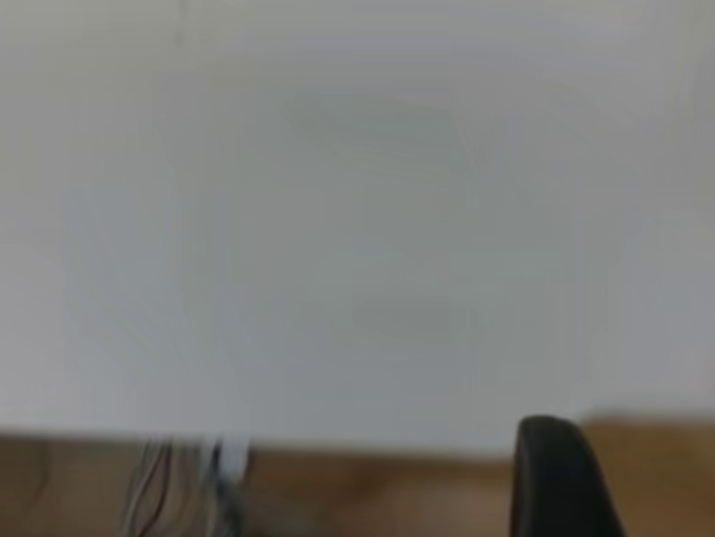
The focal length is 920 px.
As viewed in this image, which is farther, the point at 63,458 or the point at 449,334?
the point at 63,458

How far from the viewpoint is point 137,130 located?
0.506 m

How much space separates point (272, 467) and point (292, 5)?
30.65 inches

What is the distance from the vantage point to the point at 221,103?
1.668ft

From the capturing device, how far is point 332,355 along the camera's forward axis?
471 mm

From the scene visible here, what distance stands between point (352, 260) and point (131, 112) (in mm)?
149

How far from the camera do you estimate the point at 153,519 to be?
1.186m

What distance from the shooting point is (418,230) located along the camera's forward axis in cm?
48.6

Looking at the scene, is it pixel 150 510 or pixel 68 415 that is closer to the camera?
pixel 68 415

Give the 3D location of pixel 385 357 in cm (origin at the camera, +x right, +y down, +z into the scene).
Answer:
(1.4, 4.6, 47.0)

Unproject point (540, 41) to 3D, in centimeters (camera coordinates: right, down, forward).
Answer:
(10.1, -12.5, 51.0)

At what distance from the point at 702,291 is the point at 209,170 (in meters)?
0.266

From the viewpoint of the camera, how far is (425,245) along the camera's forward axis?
0.484 m

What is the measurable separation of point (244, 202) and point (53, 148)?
0.360ft

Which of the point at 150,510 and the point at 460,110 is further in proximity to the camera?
the point at 150,510

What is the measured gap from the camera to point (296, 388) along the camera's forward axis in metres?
0.468

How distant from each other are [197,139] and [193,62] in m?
0.046

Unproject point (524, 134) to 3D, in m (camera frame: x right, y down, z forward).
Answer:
(0.090, -0.072, 0.497)

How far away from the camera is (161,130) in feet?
1.660

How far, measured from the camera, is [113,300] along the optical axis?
483 millimetres

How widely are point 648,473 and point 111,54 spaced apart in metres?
0.656
